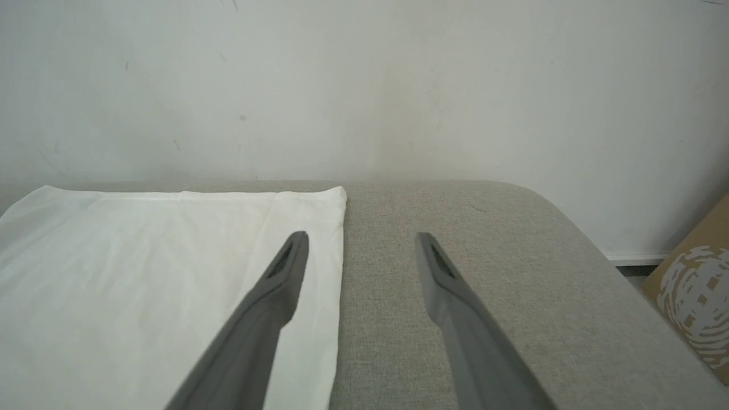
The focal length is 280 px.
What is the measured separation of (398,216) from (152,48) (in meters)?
0.412

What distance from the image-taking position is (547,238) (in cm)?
29.5

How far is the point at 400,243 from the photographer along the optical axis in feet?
0.885

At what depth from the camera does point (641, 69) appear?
401 millimetres

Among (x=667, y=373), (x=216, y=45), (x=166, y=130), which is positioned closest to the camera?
(x=667, y=373)

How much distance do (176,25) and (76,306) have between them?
359 mm

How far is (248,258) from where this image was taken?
242 mm

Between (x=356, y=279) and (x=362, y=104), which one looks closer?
(x=356, y=279)

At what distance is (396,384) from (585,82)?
499mm

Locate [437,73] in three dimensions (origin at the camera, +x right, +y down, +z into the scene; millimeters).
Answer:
(111, -191, 407)

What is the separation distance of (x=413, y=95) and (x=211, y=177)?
1.260 feet

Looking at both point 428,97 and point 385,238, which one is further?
point 428,97

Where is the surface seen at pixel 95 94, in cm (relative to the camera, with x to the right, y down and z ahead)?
(-41.2, -17.0, 41.9)

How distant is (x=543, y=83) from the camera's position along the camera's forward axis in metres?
0.416

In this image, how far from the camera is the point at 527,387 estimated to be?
52 mm

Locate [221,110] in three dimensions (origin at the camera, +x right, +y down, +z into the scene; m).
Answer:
(-0.220, -0.147, 0.437)

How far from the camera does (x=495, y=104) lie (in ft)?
1.428

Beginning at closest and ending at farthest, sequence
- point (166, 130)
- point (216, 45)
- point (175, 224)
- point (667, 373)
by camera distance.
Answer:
point (667, 373)
point (175, 224)
point (216, 45)
point (166, 130)

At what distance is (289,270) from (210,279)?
0.170 metres

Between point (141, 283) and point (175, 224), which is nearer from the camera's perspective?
point (141, 283)

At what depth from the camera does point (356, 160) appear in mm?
494

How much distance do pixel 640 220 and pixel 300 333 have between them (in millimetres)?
763

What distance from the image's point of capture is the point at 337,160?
1.619ft
